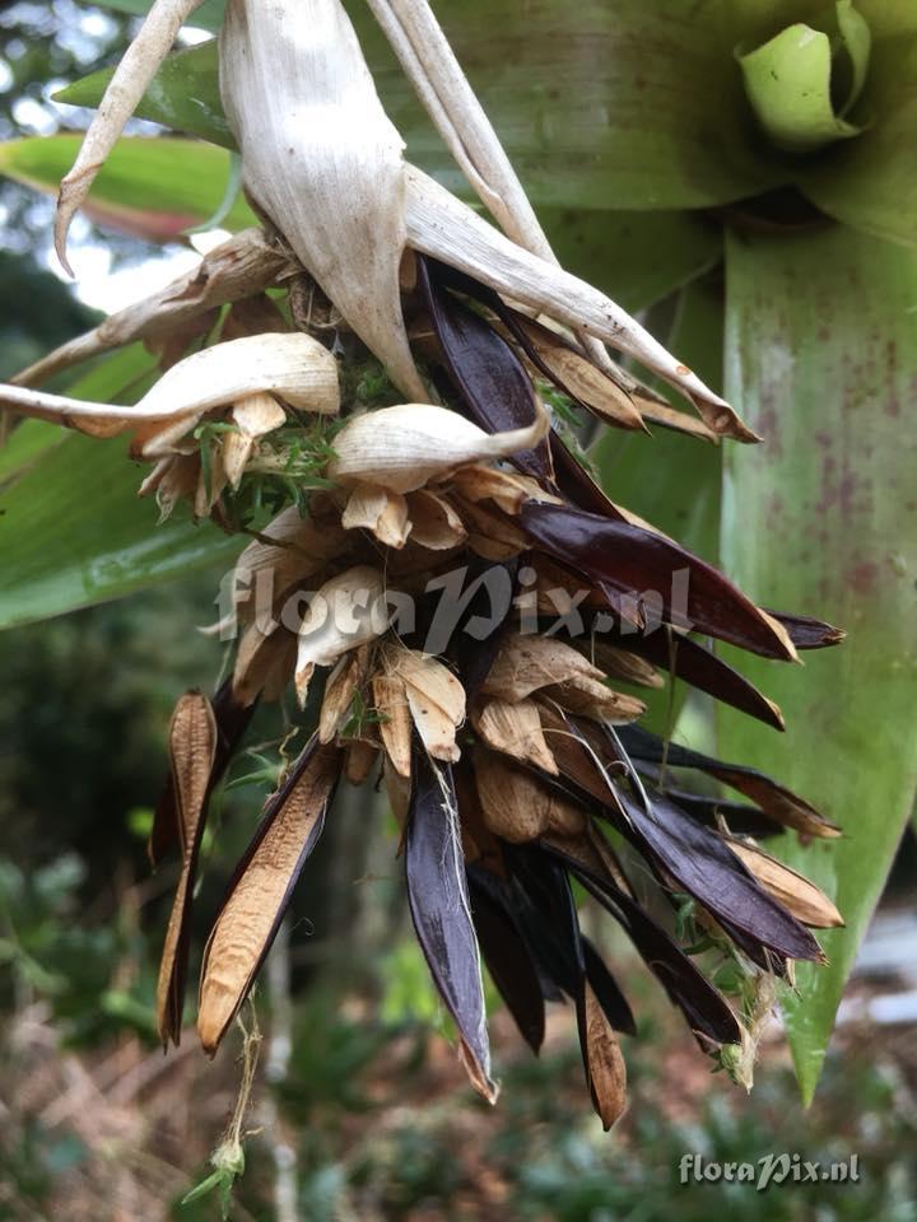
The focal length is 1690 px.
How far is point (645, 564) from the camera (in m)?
0.18
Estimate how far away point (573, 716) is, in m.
0.20
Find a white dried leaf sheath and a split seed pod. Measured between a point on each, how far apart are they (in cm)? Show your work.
White dried leaf sheath: at (545, 289), depth ≈ 19.2 cm
Split seed pod: at (190, 834), depth ≈ 20.7 cm
Difference across the image ≈ 7.7 cm
Depth difference = 20.7 - 19.2 = 1.5 cm
Straight-line distance = sqrt(difference across the image^2 + depth difference^2) = sqrt(7.7^2 + 1.5^2) = 7.8 cm
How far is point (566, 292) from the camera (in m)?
0.19
